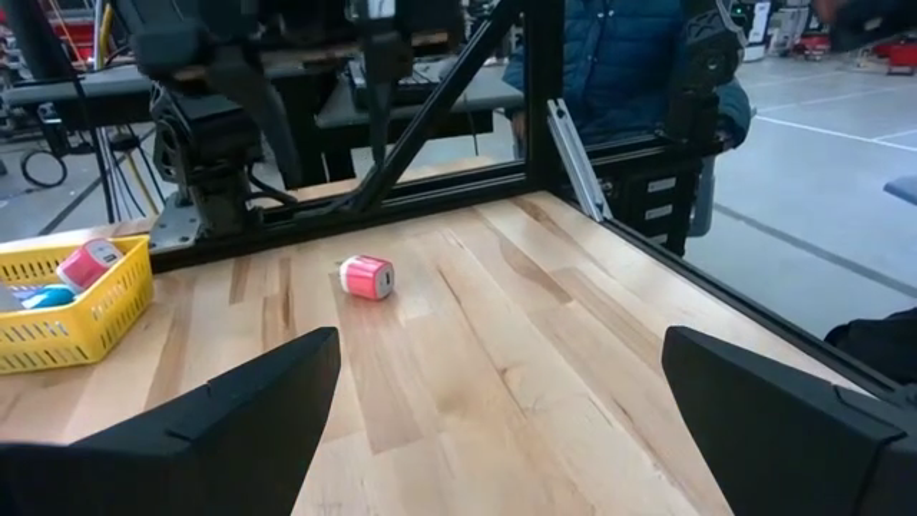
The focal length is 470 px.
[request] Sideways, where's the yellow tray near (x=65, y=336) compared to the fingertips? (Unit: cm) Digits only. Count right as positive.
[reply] -28.4
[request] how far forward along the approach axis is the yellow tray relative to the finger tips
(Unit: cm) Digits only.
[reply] 18.1
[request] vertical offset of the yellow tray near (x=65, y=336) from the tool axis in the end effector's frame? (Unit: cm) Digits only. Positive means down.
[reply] 10.0
